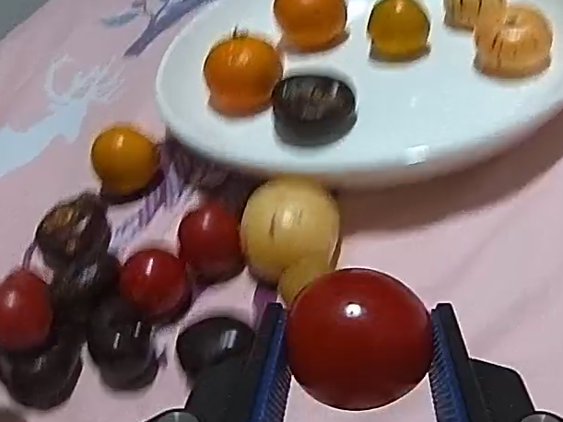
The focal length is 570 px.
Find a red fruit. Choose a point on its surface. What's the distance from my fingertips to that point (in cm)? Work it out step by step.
Where the fingertips would meet: at (366, 334), depth: about 12.9 cm
Red fruit: at (359, 351), depth: about 10.5 cm
Ahead = object depth - fingertip depth = 10.5 - 12.9 = -2.4 cm
Right of the fingertips: about -0.2 cm
Down from the fingertips: about -0.3 cm
Total distance = sqrt(ahead^2 + right^2 + down^2) = sqrt((-2.4)^2 + (-0.2)^2 + (-0.3)^2) = 2.4 cm
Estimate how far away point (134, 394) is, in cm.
20.3
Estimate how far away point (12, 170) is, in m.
0.336
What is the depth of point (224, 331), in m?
0.197
